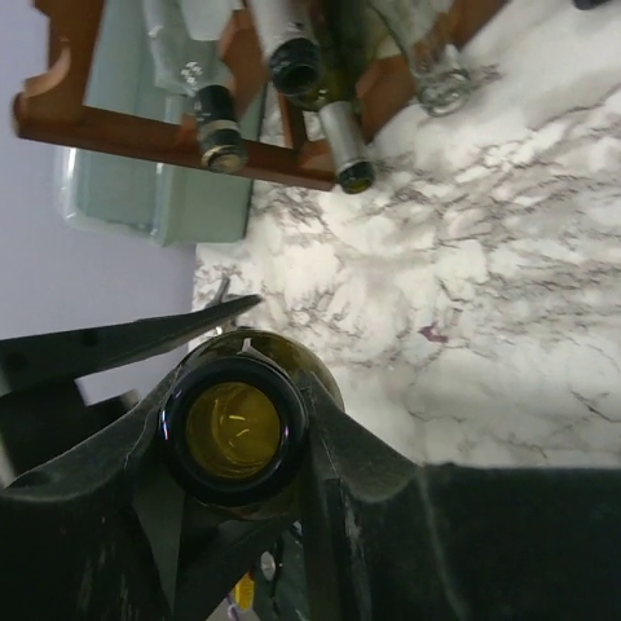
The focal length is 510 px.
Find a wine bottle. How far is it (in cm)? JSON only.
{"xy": [281, 20], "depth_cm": 25.5}
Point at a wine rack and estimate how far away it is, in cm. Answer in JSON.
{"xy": [51, 113], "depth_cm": 34.2}
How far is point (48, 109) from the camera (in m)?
0.34
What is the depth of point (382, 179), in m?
0.41
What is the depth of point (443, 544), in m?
0.04
